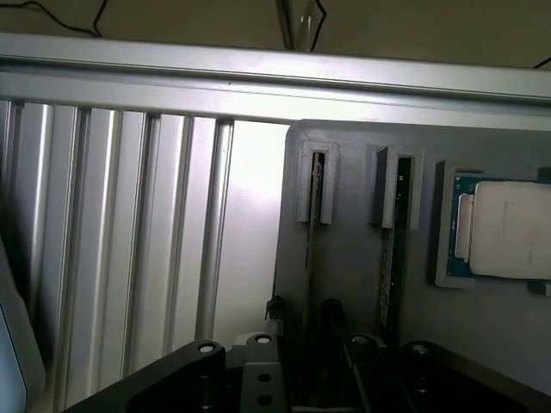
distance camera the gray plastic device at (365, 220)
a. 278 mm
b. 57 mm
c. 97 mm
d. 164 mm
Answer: d. 164 mm
